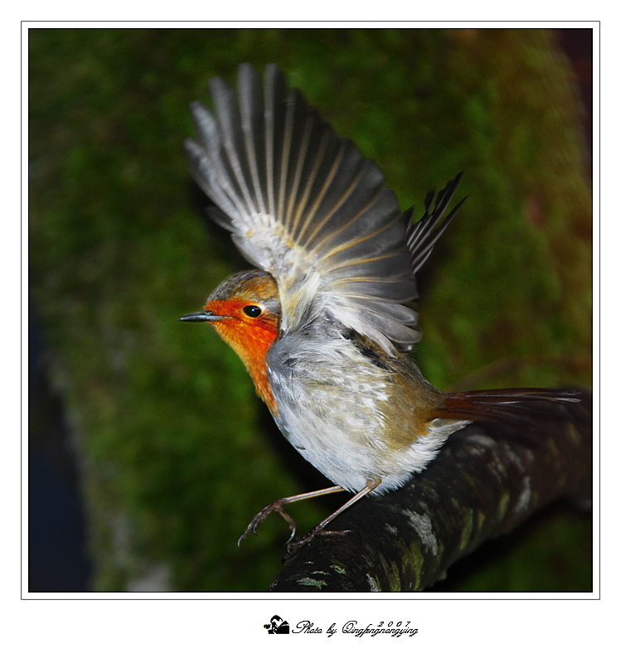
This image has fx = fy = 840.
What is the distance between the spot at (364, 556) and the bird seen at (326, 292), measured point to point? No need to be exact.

6 cm

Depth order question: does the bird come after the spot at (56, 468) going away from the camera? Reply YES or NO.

NO

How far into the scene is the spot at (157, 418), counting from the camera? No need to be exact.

27 cm

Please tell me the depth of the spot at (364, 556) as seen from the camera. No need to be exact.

20 cm

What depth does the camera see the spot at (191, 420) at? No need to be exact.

27 cm

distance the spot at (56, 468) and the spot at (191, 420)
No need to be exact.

4 cm

